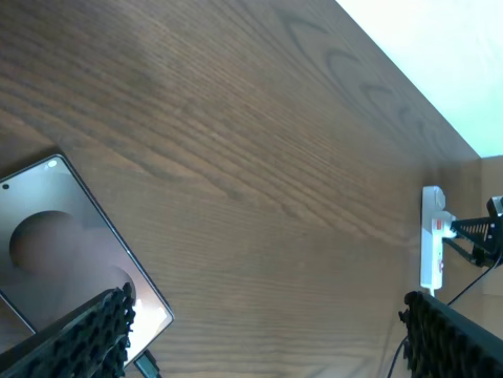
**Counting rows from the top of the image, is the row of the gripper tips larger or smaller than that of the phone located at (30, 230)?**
Larger.

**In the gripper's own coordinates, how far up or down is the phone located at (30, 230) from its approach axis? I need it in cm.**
5.1 centimetres down.

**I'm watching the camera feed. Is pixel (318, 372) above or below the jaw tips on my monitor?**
Below.

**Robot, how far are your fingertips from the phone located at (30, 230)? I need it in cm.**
About 20.8 centimetres.

